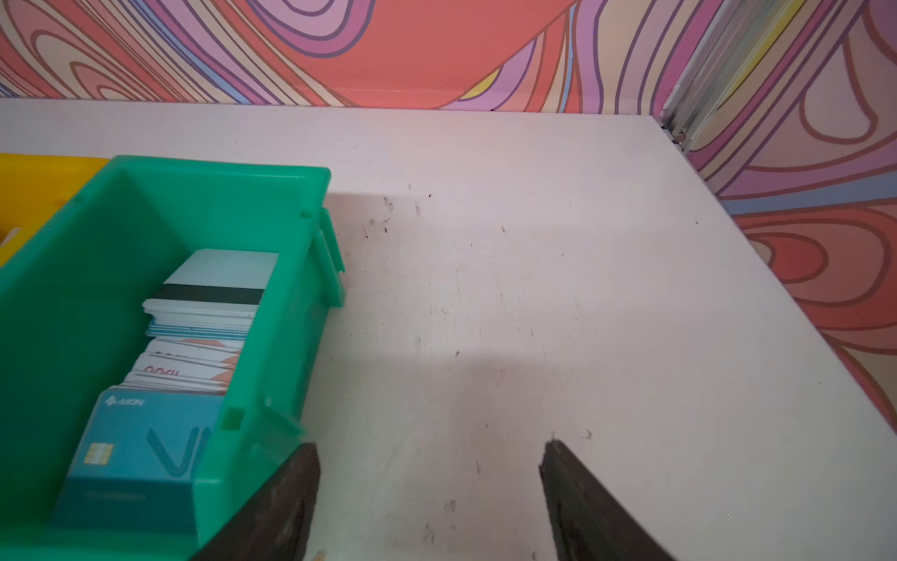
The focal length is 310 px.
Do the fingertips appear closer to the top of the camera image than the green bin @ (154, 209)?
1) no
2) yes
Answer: 1
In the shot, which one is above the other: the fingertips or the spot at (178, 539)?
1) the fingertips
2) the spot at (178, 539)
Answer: 1
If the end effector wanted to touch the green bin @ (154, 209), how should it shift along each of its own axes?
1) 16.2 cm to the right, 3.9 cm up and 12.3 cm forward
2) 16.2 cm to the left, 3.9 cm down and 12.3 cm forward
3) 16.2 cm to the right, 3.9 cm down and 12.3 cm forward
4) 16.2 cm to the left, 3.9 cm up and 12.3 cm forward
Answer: 4
